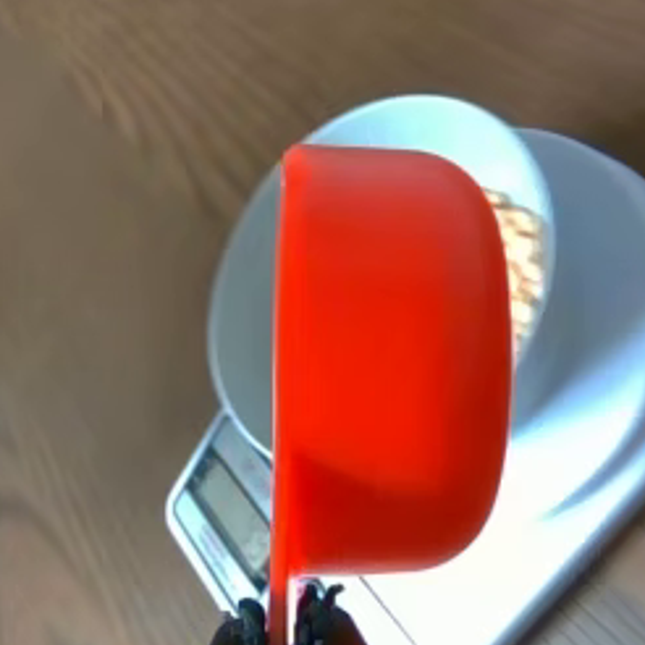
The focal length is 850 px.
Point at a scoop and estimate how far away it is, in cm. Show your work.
Pixel: (389, 250)
Edge pixels: (275, 413), (506, 419)
Size in the image = √((506 - 275)² + (419 - 413)²) = 231 px
Real size ≈ 2.6 cm
Depth = focal length × real size / size in the image = 850 × 2.6 / 231 = 9.6 cm
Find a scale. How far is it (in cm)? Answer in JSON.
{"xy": [612, 376], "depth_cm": 24.3}
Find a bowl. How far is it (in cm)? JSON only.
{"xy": [436, 124], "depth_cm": 25.8}
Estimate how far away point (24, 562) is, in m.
0.465
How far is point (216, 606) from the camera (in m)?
0.368
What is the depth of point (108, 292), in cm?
48.1
